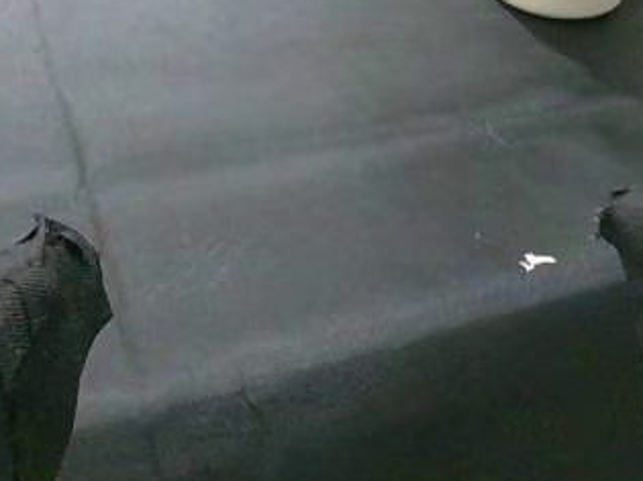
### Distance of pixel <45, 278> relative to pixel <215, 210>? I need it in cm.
15 cm

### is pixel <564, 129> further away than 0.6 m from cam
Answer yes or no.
No

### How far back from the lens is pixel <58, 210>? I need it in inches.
9 in

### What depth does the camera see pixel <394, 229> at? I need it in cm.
24 cm

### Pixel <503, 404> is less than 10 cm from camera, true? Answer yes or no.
No

